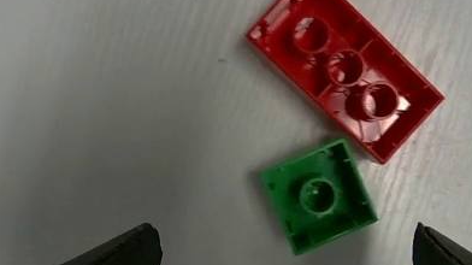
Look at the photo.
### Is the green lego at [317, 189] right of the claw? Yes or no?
yes

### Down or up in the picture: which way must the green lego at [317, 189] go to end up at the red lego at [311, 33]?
up

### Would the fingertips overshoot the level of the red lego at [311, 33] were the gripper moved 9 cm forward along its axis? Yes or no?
yes

